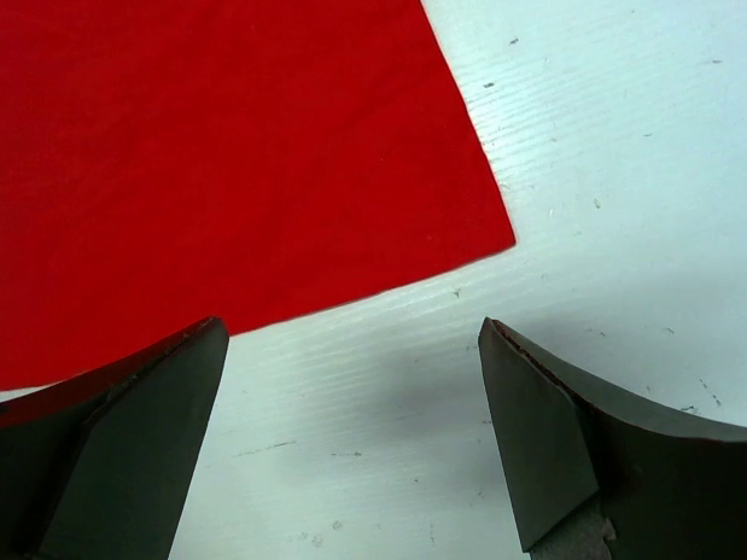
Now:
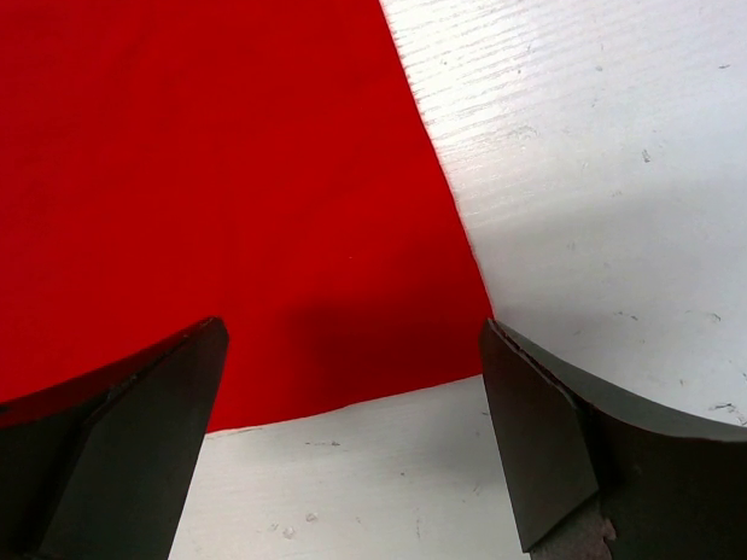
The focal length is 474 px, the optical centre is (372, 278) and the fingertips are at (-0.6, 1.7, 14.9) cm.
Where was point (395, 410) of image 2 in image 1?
[409, 421]
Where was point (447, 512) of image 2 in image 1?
[456, 516]
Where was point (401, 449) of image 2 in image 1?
[415, 457]
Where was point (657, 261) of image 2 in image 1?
[616, 286]
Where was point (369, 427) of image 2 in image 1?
[387, 438]
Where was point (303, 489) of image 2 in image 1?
[330, 498]
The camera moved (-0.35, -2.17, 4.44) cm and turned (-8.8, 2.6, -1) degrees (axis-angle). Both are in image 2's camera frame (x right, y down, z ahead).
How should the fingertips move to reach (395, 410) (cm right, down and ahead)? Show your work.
Same point in image 1: (409, 421)
Lens distortion: small
Corrected for the turn = (409, 421) rotated by (8.8, -2.6, 1) degrees = (385, 345)
Disparity in y = 345 - 410 = -65 px
Pixels from centre = 345 - 278 = 67 px
Depth = (focal length * move down - pixels from centre * move ahead) / disparity = (474 * (-2.17) - 67 * 4.44) / (-65) = (-1028.58 - 297.48) / (-65) = -1326.06 / (-65) = 20.4 cm
Right of the camera = (x - centre x) * depth / focal length = (395 - 372) * 20.4 / 474 = 1.0 cm
Down from the camera = (y - centre y) * depth / focal length = (410 - 278) * 20.4 / 474 = 5.7 cm
From the fingertips = (right, down, depth) - fingertips = (1.0, 5.7, 20.4) - (-0.6, 1.7, 14.9) = (1.6, 4.0, 5.5) cm
Between the fingers? no
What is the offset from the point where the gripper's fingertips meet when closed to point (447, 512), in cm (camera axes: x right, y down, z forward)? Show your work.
Same point in image 1: (456, 516)
Lens distortion: small
Corrected for the turn = (456, 516) rotated by (8.8, -2.6, 1) degrees = (426, 431)
Disparity in y = 431 - 512 = -81 px
Pixels from centre = 431 - 278 = 153 px
Depth = (focal length * move down - pixels from centre * move ahead) / disparity = (474 * (-2.17) - 153 * 4.44) / (-81) = (-1028.58 - 679.32) / (-81) = -1707.9 / (-81) = 21.1 cm
Right of the camera = (x - centre x) * depth / focal length = (447 - 372) * 21.1 / 474 = 3.3 cm
Down from the camera = (y - centre y) * depth / focal length = (512 - 278) * 21.1 / 474 = 10.4 cm
From the fingertips = (right, down, depth) - fingertips = (3.3, 10.4, 21.1) - (-0.6, 1.7, 14.9) = (3.9, 8.7, 6.2) cm
Between the fingers? no
